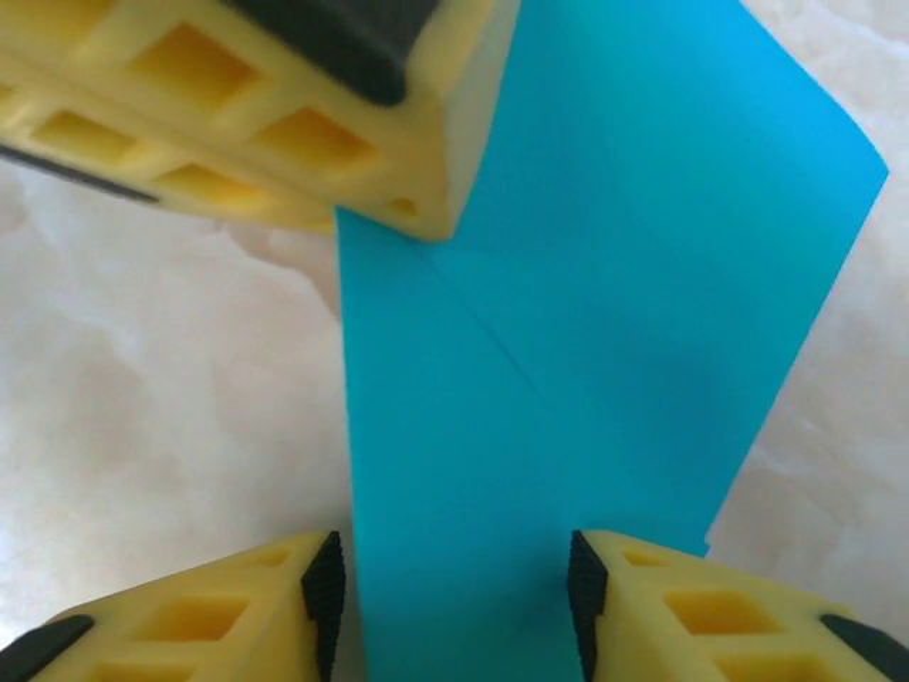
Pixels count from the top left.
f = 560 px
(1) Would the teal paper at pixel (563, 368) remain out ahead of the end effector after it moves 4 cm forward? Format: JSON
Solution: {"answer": false}
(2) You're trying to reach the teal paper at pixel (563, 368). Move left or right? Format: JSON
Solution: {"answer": "right"}
